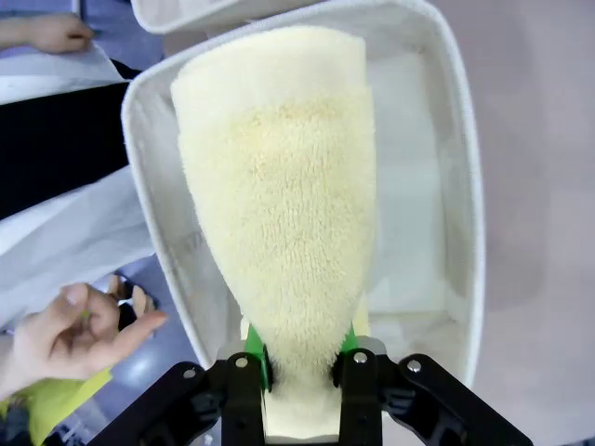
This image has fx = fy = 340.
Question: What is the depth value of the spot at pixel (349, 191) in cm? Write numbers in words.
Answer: eleven centimetres

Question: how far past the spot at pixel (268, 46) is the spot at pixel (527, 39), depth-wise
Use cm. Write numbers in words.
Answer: thirteen centimetres

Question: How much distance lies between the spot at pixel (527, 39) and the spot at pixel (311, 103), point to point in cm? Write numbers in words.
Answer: twenty-seven centimetres

